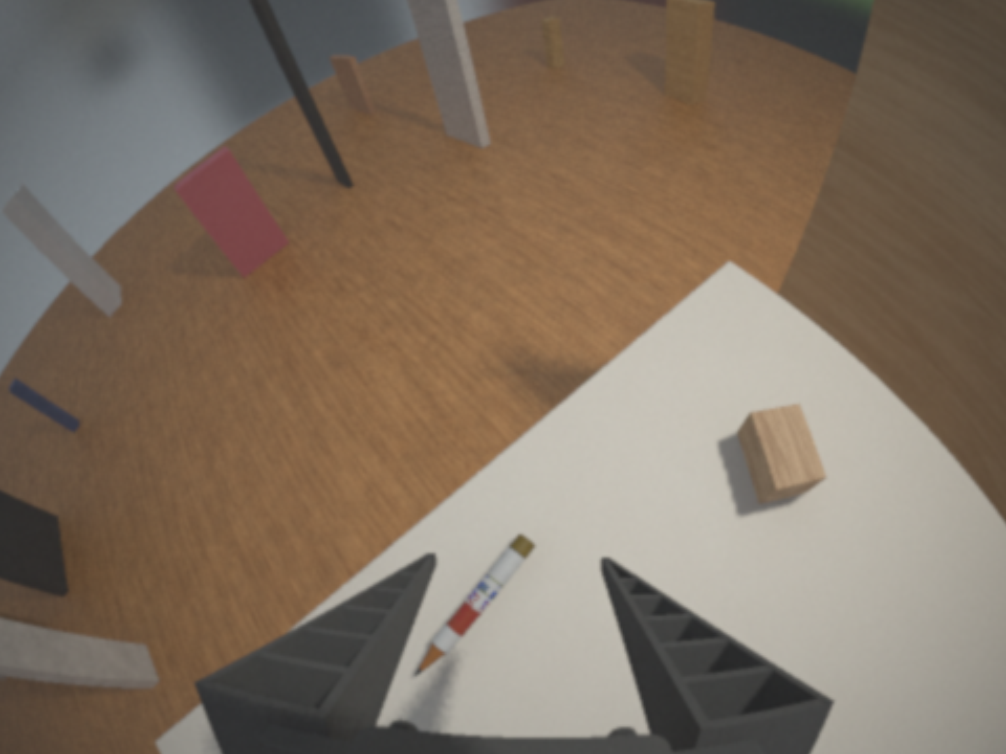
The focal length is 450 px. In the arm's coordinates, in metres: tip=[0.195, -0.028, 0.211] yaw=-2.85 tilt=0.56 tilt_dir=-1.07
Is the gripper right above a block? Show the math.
Block: at (780, 453)
Going straight down, the gripper lands at: (545, 594)
Offset right in the picture ≈ 0.180 m
Offset up in the picture ≈ 0.090 m
Picture right, in the arm's axes = (cos(yaw), sin(yaw)) = (cos(-2.85), sin(-2.85)) = (-0.958, -0.287)
Picture up, in the arm's axes = (-sin(yaw), cos(yaw)) = (0.287, -0.958)
Move = offset right · picture right + offset up · picture up = 0.180 · (-0.958, -0.287) + 0.090 · (0.287, -0.958) = (-0.147, -0.138) m
Target = tip + move = (0.195, -0.028) + (-0.147, -0.138) = (0.048, -0.166) m
Distance to move = √((-0.147)² + (-0.138)²) = 0.202 m
Lined up (within 0.02 m)? 0.202 ≥ 0.02, so no
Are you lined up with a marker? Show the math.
Marker: at (478, 600)
Going straight down, the gripper lands at: (545, 594)
Offset right in the picture ≈ -0.046 m
Offset up in the picture ≈ -0.007 m
Picture right, in the arm's axes = (cos(yaw), sin(yaw)) = (cos(-2.85), sin(-2.85)) = (-0.958, -0.287)
Picture up, in the arm's axes = (-sin(yaw), cos(yaw)) = (0.287, -0.958)
Move = offset right · picture right + offset up · picture up = -0.046 · (-0.958, -0.287) + (-0.007) · (0.287, -0.958) = (0.042, 0.020) m
Target = tip + move = (0.195, -0.028) + (0.042, 0.020) = (0.237, -0.008) m
Distance to move = √(0.042² + 0.020²) = 0.047 m
Lined up (within 0.02 m)? 0.047 ≥ 0.02, so no
